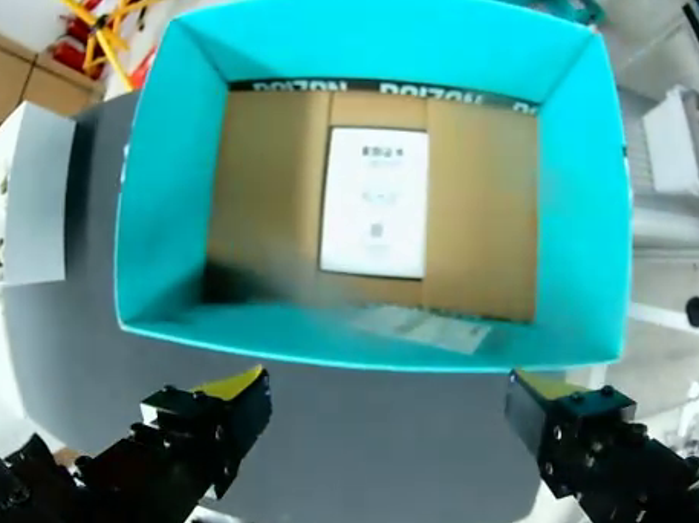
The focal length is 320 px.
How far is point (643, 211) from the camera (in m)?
0.345
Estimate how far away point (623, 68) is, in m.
0.336
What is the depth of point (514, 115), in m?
0.337
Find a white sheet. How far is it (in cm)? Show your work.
Position in the image: (373, 202)
Edges: (371, 276), (379, 129)
Apparent size = √((379 − 371)² + (276 − 129)²) = 147 px
Physical size ≈ 16.3 cm
Distance = focal length × physical size / apparent size = 320 × 16.3 / 147 = 35.5 cm
